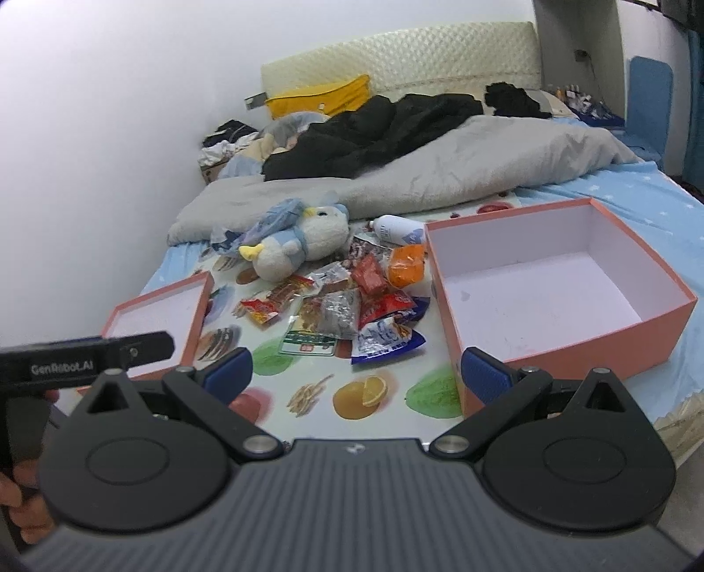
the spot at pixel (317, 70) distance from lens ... 69.0 in
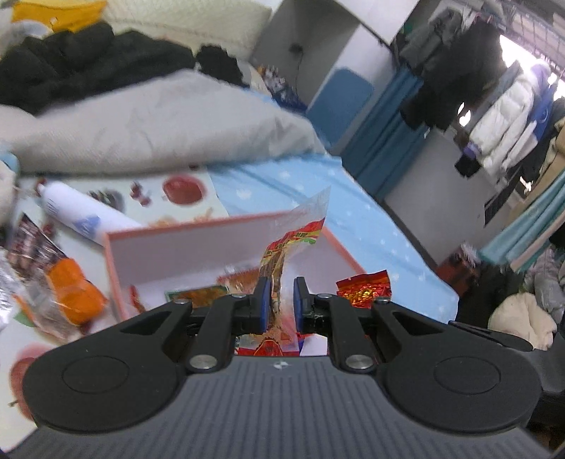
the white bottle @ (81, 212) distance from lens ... 11.9 in
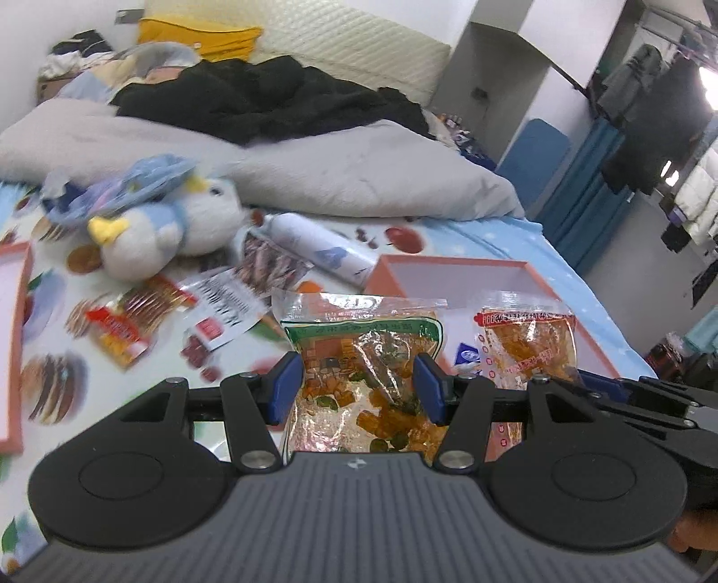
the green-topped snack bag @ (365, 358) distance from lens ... 6.3 in
